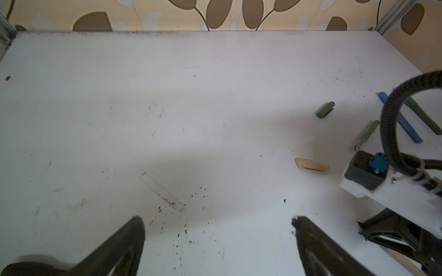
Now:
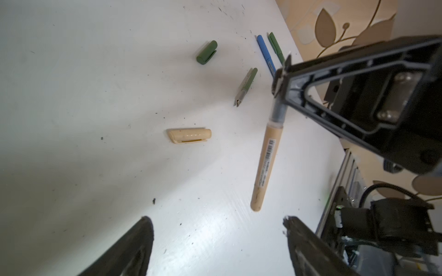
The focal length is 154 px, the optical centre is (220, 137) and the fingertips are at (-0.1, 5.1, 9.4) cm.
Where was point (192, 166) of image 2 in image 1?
[311, 187]
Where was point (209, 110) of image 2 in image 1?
[327, 151]
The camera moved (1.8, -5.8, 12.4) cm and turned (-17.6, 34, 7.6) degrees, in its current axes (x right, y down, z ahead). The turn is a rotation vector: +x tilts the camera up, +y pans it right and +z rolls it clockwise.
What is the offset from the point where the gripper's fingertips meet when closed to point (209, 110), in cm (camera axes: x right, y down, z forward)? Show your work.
Match in image 1: (327, 151)
Lens distortion: small, but non-square pixels can throw off triangulation
Estimated depth ~ 24.4 cm
Right of the camera ~ -1.7 cm
Down from the camera ~ -3.9 cm
Offset = (right, down, depth) - fingertips = (-1.7, -3.9, 24.4) - (-0.1, 5.1, 9.4) = (-1.6, -9.0, 15.0) cm
Between the fingers? no
